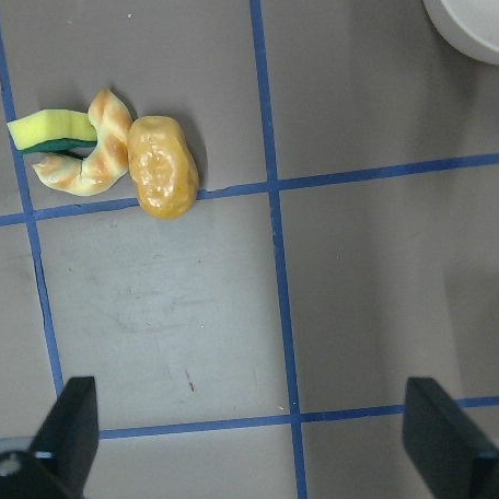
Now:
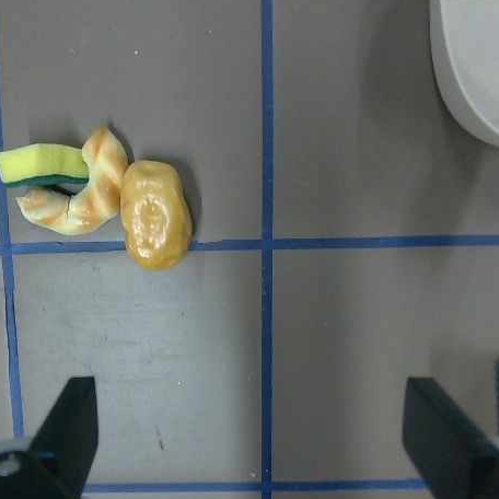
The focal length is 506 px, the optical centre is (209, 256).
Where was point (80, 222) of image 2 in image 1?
[93, 182]
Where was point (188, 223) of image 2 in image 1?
[194, 171]
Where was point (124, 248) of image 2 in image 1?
[137, 203]
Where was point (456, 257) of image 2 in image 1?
[462, 179]
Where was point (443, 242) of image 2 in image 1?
[447, 165]
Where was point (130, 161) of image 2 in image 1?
[134, 118]
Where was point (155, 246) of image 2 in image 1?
[165, 195]
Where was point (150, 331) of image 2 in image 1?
[170, 280]
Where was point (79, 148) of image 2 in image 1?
[85, 112]
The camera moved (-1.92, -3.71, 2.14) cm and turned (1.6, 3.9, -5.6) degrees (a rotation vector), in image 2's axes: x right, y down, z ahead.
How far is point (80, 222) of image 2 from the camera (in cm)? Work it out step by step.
In image 1: (93, 182)
Lens distortion: small
Corrected for the turn = (93, 182) rotated by (-1.6, -3.9, 5.6) degrees = (64, 182)
Parallax in y = 182 − 222 = -40 px
Pixels from centre = 182 − 256 = -74 px
Depth = (focal length × move down − pixels from centre × move ahead) / parallax = (506 × (-3.71) − (-74) × 2.14) / (-40) = (-1877.26 − (-158.36)) / (-40) = -1718.9 / (-40) = 43.0 cm
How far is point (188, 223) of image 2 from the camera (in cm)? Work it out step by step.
In image 1: (194, 171)
Lens distortion: small
Corrected for the turn = (194, 171) rotated by (-1.6, -3.9, 5.6) degrees = (167, 182)
Parallax in y = 182 − 223 = -41 px
Pixels from centre = 182 − 256 = -74 px
Depth = (focal length × move down − pixels from centre × move ahead) / parallax = (506 × (-3.71) − (-74) × 2.14) / (-41) = (-1877.26 − (-158.36)) / (-41) = -1718.9 / (-41) = 41.9 cm
